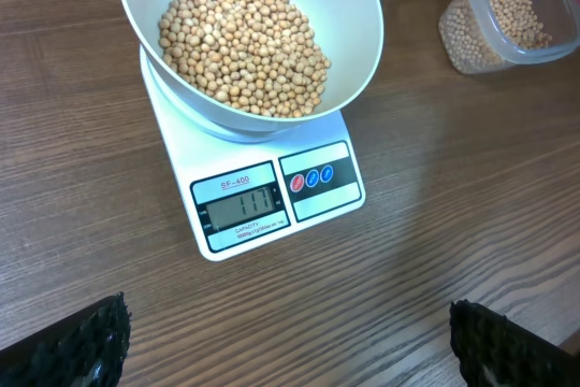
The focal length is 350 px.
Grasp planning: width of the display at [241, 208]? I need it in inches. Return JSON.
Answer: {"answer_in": 0.8}
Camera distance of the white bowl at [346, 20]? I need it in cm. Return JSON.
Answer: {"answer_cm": 26.5}
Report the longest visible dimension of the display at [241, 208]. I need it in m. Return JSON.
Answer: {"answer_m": 0.050}
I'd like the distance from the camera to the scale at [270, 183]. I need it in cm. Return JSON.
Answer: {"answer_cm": 27.9}
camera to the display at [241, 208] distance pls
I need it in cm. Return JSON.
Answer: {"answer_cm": 26.9}
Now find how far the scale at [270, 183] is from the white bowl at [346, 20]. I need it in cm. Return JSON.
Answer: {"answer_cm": 13.8}
